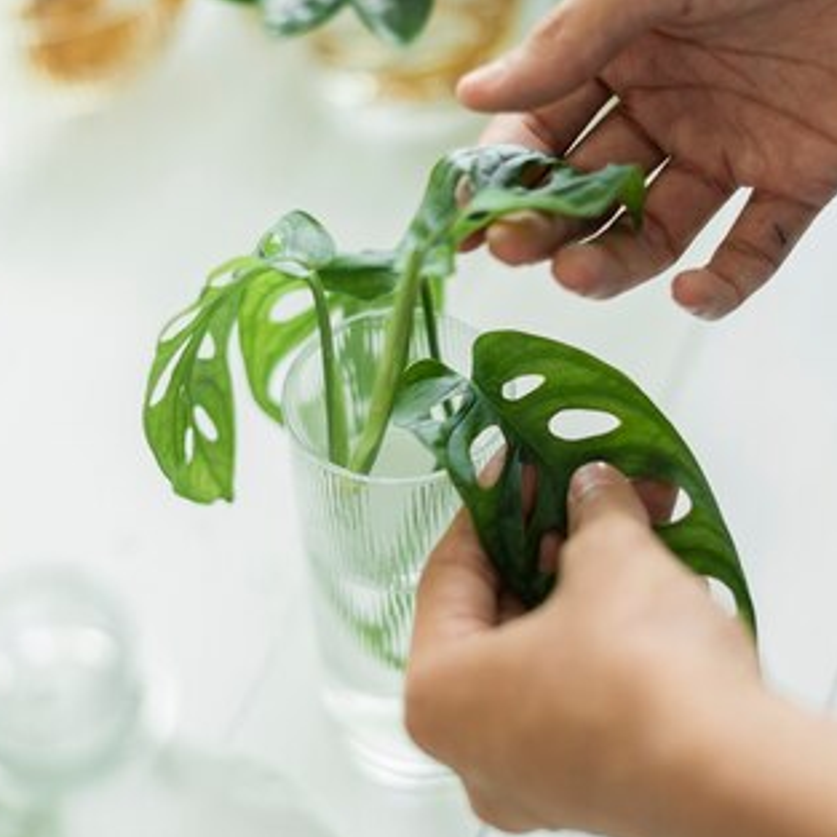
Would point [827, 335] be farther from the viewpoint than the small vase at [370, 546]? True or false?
true

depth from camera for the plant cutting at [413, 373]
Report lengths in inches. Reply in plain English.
In camera coordinates, the plant cutting at [413, 373] has a depth of 36.1 inches.

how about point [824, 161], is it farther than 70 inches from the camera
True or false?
false

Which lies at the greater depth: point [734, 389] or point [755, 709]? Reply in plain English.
Comparing how far point [734, 389] and point [755, 709] are from the camera, the farther is point [734, 389].

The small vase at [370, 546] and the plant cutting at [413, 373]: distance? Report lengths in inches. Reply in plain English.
A straight line from the small vase at [370, 546] to the plant cutting at [413, 373] would be 3.0 inches long.

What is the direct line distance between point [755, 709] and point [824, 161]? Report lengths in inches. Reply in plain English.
Taking depth into account, point [755, 709] and point [824, 161] are 11.0 inches apart.

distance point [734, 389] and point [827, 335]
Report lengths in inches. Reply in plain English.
Taking depth into account, point [734, 389] and point [827, 335] are 1.8 inches apart.

